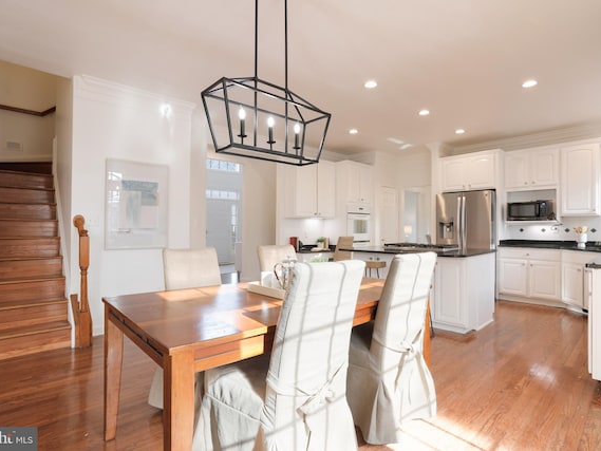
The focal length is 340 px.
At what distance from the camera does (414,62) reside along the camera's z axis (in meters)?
3.08

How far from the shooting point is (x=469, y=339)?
3.42 m

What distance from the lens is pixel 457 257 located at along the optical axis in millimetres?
3521

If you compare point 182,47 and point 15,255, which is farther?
point 15,255

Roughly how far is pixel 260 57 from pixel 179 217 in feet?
6.87

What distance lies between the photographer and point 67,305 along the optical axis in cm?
347

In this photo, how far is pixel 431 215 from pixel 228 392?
5.54 metres

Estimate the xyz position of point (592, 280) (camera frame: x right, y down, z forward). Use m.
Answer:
(2.01, 0.38, 2.34)

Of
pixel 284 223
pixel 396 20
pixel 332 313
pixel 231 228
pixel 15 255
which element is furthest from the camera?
pixel 231 228

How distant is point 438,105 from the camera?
163 inches

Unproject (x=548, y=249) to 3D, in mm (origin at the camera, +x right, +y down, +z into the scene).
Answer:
(3566, 350, 4881)

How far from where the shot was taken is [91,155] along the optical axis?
351 centimetres

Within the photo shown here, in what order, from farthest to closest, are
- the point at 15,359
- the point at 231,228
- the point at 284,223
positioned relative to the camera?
the point at 231,228 → the point at 284,223 → the point at 15,359

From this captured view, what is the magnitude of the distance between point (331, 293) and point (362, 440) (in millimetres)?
1006

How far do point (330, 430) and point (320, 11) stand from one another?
251cm

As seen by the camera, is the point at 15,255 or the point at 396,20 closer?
the point at 396,20

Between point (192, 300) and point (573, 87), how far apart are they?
4306 mm

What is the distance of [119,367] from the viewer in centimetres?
183

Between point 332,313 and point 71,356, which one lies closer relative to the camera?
point 332,313

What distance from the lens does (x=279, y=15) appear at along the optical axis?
7.88 feet

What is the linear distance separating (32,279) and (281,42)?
3.40m

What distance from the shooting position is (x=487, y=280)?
396 centimetres

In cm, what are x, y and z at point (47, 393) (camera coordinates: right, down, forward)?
(-169, 112, 228)
